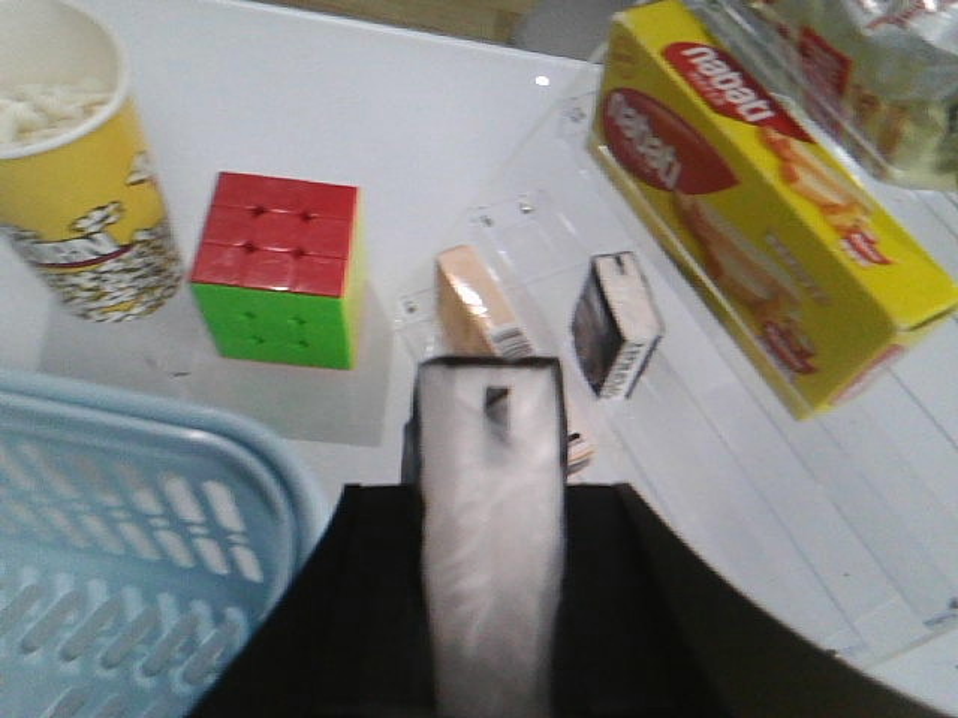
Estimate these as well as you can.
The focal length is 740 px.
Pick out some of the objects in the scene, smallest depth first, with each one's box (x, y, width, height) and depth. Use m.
1. shiny plastic snack package: [721, 0, 237, 191]; 0.282 m
2. yellow nabati box: [590, 0, 368, 417]; 0.307 m
3. small black white box: [572, 251, 91, 147]; 0.371 m
4. light blue plastic basket: [0, 369, 328, 349]; 0.378 m
5. yellow paper cup: [0, 0, 183, 322]; 0.392 m
6. rubik's cube: [190, 172, 174, 196]; 0.428 m
7. clear plastic tray: [449, 66, 509, 645]; 0.489 m

